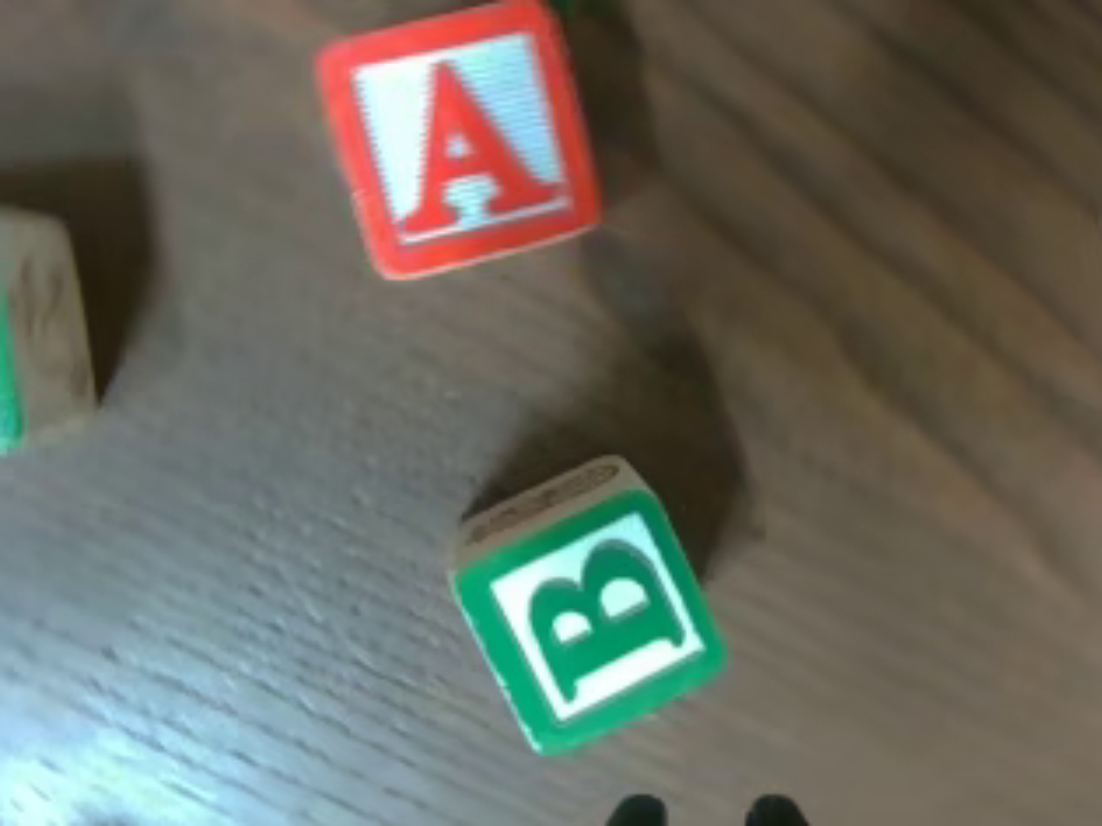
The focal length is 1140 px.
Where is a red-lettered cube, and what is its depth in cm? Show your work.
Location: (449, 92)
Edges: (431, 22), (490, 256)
Apparent span = √((490 − 431)² + (256 − 22)²) = 241 px
True span ≈ 2.9 cm
Distance from the camera = focal length × true span ÷ apparent span = 1140 × 2.9 ÷ 241 = 13.7 cm
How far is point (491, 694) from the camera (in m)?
0.19
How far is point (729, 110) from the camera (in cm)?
17.9
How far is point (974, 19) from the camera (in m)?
0.18
